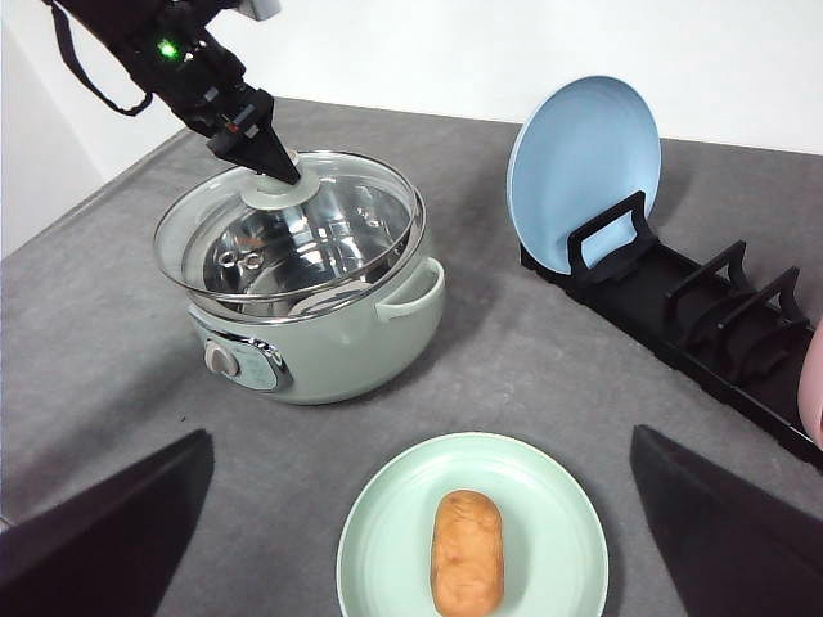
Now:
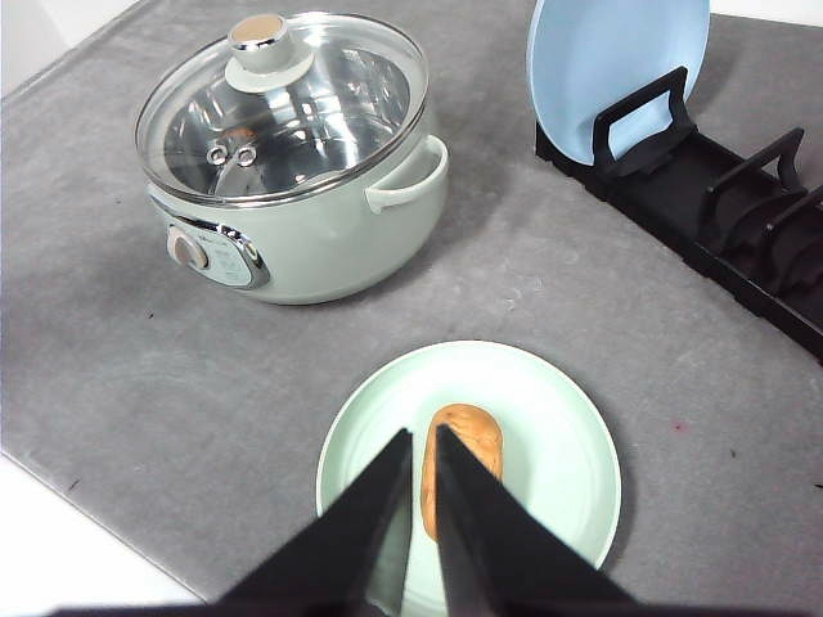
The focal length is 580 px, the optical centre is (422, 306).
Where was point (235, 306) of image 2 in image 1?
[259, 407]
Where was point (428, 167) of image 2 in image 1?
[428, 284]
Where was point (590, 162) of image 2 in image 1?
[568, 272]
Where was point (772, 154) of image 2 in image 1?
[721, 263]
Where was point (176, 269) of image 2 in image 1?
[206, 376]
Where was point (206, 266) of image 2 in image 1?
[237, 374]
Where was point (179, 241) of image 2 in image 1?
[215, 353]
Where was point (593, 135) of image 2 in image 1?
[568, 249]
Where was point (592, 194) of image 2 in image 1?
[571, 298]
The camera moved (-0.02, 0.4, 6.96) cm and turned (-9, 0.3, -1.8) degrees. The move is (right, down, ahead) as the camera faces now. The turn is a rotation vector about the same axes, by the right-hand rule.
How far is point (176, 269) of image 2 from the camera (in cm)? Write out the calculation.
Match in image 1: (206, 376)
Lens distortion: small
Corrected for the turn = (206, 376) rotated by (9, -0.3, 1.8) degrees = (203, 278)
Shift in x = 203 - 176 = 27 px
Pixels from centre = 203 - 422 = -219 px
Depth = (focal length * move right - pixels from centre * move ahead) / shift = (580 * (-0.02) - (-219) * 6.96) / 27 = (-11.6 - (-1524.24)) / 27 = 1512.64 / 27 = 56.0 cm
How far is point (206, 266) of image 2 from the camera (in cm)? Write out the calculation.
Match in image 1: (237, 374)
Lens distortion: small
Corrected for the turn = (237, 374) rotated by (9, -0.3, 1.8) degrees = (234, 277)
Shift in x = 234 - 206 = 28 px
Pixels from centre = 234 - 422 = -188 px
Depth = (focal length * move right - pixels from centre * move ahead) / shift = (580 * (-0.02) - (-188) * 6.96) / 28 = (-11.6 - (-1308.48)) / 28 = 1296.88 / 28 = 46.3 cm
